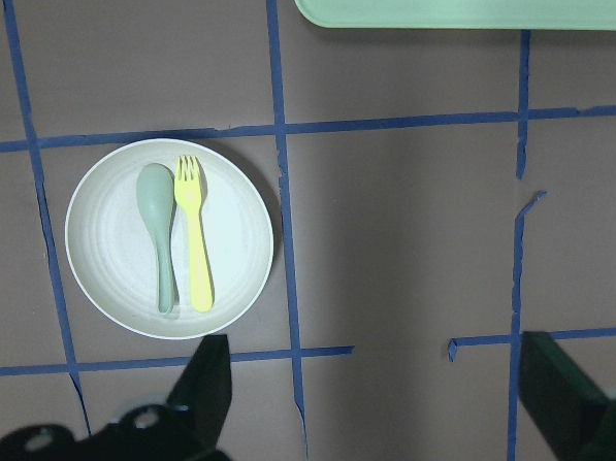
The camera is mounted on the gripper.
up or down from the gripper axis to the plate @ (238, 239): Down
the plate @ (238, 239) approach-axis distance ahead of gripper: 323 millimetres
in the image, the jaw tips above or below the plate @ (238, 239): Below
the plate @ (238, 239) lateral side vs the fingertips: Left
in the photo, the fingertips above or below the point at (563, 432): Above
